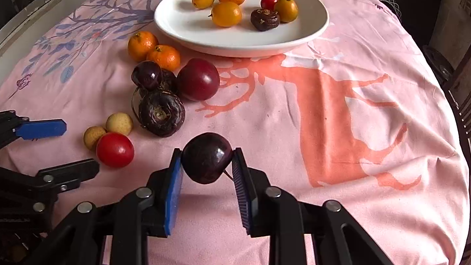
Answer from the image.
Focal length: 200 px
Question: Is the dark cherry at (208,158) more than 13 millimetres wide, edge to edge?
Answer: yep

Question: If you measured straight from the dark cherry at (208,158) to the plum at (199,79) with a ruler, what would you get? I need it in millimeters. A rough figure will do. Spell it out.
Answer: eighty-four millimetres

Question: What's the z-distance of the pink tablecloth at (327,119) from the camera? I need it in millimeters. A rough figure will do. Spell it out.
Answer: one hundred sixty-three millimetres

Question: From this photo, how wide is the plum at (199,79)? I need it in millimeters. A rough figure will do. Spell it out.
Answer: thirty-nine millimetres

Question: distance camera the dark cherry at (208,158)
I need it in millimeters. A rough figure will do. Spell it out.
Answer: one hundred eight millimetres

